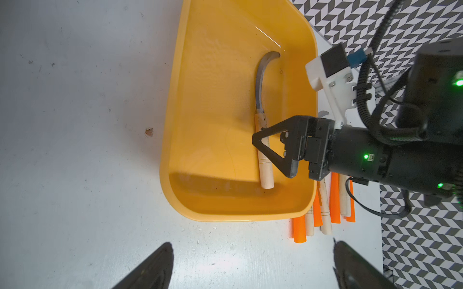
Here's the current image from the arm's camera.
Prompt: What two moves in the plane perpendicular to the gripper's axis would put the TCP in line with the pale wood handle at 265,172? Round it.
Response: right by 0.04 m, down by 0.07 m

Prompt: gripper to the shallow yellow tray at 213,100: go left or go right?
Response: left

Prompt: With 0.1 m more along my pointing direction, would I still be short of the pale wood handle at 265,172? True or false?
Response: true

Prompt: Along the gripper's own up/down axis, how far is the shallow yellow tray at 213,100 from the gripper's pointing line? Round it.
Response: up by 0.04 m

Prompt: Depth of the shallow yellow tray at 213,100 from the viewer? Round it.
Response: 0.27 m

